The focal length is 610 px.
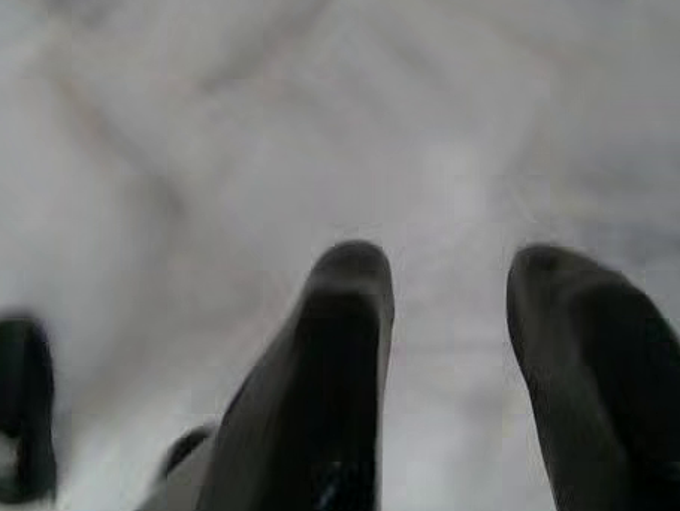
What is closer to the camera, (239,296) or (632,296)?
(632,296)

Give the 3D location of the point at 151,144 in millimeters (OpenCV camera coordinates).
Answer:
(-206, -123, 657)

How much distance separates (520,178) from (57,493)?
1.949 feet

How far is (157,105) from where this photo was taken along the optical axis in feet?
2.180

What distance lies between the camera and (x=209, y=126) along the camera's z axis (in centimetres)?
65.8

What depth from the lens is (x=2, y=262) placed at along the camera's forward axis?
64.8 cm

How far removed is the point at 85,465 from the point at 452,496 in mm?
371

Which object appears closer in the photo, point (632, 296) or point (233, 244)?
point (632, 296)

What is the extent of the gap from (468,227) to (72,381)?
445mm

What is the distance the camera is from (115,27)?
68.5 cm

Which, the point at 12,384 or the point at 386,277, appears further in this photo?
the point at 12,384

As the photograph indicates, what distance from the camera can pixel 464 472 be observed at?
599mm

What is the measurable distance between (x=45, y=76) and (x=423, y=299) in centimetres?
50.1

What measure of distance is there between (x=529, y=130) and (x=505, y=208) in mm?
124

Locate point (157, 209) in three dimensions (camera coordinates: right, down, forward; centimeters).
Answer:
(-19.6, -5.0, 64.6)

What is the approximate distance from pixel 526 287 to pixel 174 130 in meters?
0.625

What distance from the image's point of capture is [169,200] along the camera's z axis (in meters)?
0.647

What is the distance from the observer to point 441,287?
62.7cm

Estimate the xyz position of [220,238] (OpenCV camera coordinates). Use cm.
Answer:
(-12.7, -1.9, 63.9)

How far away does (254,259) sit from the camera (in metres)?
0.635

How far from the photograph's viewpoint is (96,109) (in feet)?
2.196
